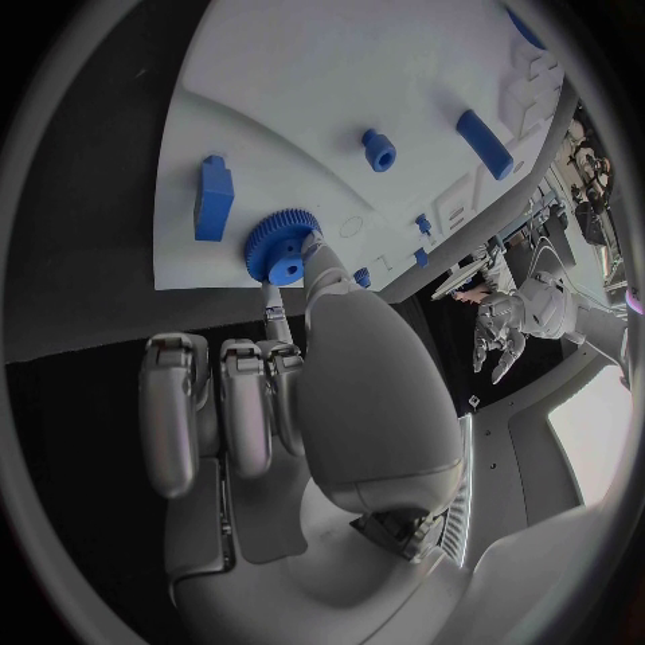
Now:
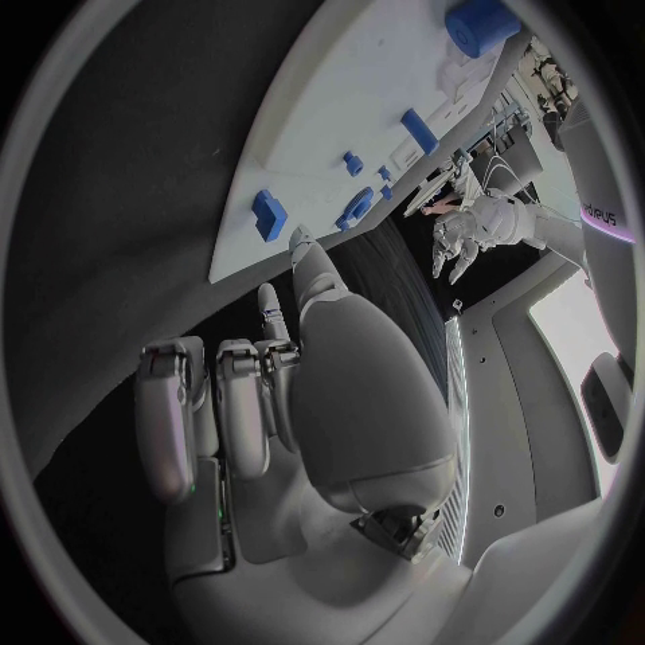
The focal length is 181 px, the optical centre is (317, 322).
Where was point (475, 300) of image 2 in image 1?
[493, 399]
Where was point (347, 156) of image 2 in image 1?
[367, 136]
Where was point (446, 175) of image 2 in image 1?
[479, 264]
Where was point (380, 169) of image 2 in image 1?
[419, 219]
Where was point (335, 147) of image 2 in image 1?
[345, 100]
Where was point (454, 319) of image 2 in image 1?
[468, 416]
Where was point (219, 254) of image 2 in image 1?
[161, 251]
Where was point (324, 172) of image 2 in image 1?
[326, 153]
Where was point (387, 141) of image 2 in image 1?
[434, 161]
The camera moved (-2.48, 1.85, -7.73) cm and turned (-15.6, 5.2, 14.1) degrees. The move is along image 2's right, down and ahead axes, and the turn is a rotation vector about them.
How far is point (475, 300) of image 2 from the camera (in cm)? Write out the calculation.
Match in image 1: (493, 399)
Lens distortion: too large to triangulate
Estimated depth ≈ 231.1 cm
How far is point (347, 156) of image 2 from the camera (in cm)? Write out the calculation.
Match in image 1: (367, 136)
Lens distortion: too large to triangulate
Estimated depth ≈ 12.4 cm
